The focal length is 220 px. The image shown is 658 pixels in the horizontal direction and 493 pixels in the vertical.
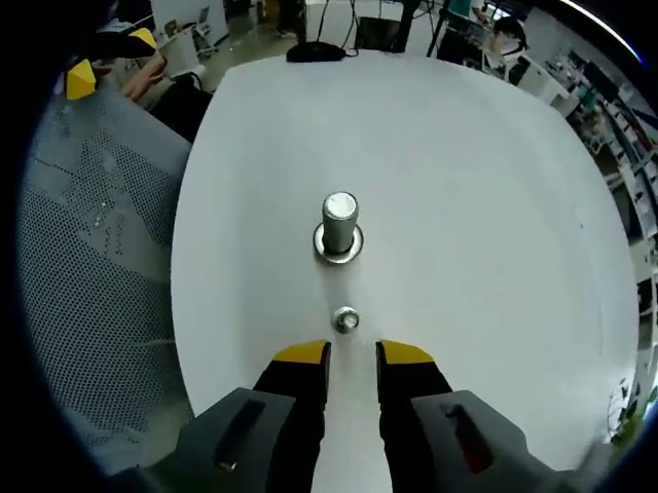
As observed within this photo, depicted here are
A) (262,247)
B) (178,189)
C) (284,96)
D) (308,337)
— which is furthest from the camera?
(284,96)

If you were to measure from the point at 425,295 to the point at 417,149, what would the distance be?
0.16 metres

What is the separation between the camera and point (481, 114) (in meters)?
0.27

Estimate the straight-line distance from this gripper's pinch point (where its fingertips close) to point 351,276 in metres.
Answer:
0.05

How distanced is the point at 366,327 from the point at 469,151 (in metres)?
0.25

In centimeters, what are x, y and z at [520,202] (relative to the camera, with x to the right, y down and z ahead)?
(23.2, -5.7, 21.0)

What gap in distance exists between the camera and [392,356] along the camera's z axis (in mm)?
88

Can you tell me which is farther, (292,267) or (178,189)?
(178,189)

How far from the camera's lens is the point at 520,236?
0.19 meters

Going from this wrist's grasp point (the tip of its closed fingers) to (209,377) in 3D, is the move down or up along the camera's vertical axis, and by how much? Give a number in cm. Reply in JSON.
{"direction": "down", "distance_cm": 5.6}

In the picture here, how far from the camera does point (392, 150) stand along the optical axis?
0.22 metres

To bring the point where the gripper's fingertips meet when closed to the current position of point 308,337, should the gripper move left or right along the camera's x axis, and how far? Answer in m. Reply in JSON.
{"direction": "left", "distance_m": 0.037}

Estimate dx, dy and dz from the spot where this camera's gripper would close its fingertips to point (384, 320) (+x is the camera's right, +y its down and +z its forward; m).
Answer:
(0.020, 0.003, 0.032)

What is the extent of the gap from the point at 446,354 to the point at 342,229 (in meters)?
0.14

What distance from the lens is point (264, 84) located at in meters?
0.27

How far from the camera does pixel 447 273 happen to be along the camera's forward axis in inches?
6.88

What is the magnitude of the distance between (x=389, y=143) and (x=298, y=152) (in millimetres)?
101

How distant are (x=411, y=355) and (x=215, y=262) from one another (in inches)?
6.66

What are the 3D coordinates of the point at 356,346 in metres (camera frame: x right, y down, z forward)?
(0.010, 0.076, 0.152)

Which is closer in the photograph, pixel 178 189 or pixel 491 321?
pixel 491 321

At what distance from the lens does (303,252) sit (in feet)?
0.57

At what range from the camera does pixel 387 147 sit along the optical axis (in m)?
0.22

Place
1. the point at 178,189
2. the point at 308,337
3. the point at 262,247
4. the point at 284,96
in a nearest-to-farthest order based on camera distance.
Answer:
the point at 308,337, the point at 262,247, the point at 178,189, the point at 284,96

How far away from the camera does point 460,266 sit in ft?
0.58

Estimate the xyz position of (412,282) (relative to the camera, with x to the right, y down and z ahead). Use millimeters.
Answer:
(57, 30, 171)

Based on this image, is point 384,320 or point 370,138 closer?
point 384,320

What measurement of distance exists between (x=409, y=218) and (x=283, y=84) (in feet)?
0.94
